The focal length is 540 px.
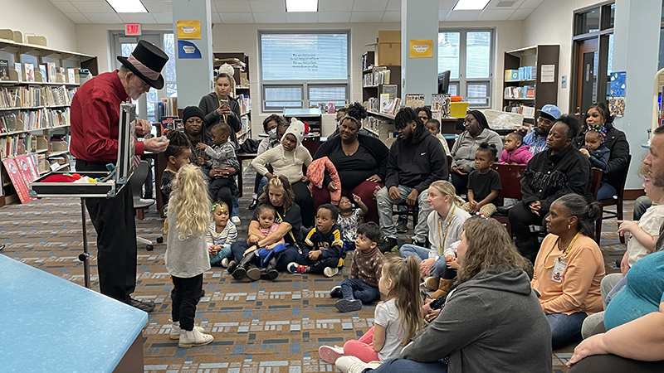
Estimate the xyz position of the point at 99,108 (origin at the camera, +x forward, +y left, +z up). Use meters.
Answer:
(2.97, 1.27, 0.43)

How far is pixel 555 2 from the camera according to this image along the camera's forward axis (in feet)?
35.4

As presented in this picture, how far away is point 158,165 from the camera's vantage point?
604cm

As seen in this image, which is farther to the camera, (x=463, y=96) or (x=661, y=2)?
(x=463, y=96)

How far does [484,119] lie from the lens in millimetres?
5656

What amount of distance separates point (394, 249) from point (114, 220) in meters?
2.56

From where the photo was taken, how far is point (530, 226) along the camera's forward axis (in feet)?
14.7

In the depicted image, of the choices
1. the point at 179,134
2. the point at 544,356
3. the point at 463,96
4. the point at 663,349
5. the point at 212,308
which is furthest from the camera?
the point at 463,96

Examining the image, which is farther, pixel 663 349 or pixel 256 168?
pixel 256 168

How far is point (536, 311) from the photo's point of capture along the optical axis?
74.4 inches

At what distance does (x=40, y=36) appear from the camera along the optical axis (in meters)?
8.87

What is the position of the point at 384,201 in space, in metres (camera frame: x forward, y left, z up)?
(4.98, -0.48, -0.13)

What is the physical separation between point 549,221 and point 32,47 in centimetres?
823

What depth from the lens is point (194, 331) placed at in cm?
306

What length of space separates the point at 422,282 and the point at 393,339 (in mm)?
1398

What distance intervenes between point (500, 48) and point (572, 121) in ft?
29.4

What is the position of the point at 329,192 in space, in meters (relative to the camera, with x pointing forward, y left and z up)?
(5.13, 0.02, -0.06)

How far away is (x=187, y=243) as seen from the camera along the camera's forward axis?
116 inches

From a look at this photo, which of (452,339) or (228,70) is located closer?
(452,339)

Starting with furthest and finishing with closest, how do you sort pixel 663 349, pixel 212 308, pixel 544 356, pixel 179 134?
pixel 179 134, pixel 212 308, pixel 544 356, pixel 663 349

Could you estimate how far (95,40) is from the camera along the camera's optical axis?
12.0 m

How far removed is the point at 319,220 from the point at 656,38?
17.1 ft

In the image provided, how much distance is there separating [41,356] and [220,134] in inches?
179
